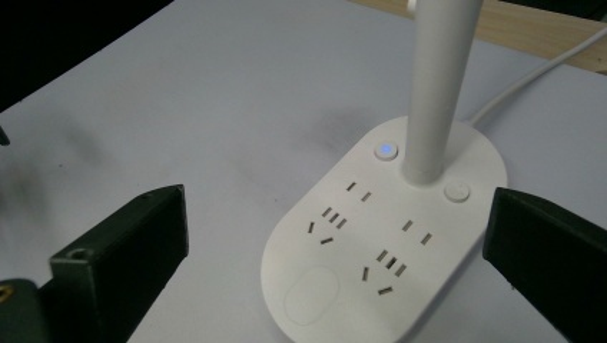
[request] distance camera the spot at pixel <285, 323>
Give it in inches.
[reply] 6.7 inches
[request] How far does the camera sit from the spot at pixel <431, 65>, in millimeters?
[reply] 123 millimeters
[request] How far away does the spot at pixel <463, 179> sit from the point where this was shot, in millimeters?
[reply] 193 millimeters
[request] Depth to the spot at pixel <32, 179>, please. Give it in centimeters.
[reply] 34.0 centimeters
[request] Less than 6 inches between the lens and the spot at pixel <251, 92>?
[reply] No
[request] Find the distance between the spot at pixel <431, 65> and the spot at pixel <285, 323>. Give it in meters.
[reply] 0.148 meters
